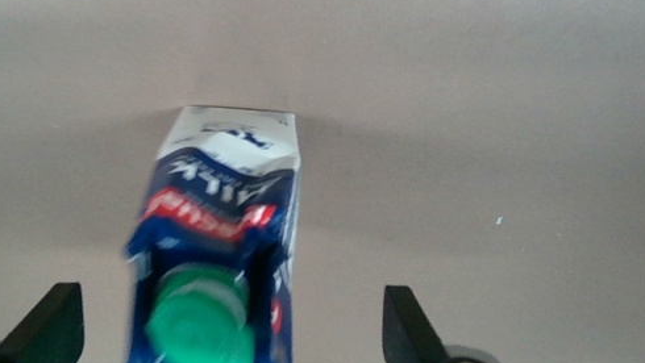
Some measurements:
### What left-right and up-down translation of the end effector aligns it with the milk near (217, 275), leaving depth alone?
Left: 5 mm and up: 13 mm.

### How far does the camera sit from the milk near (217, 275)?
164 mm.

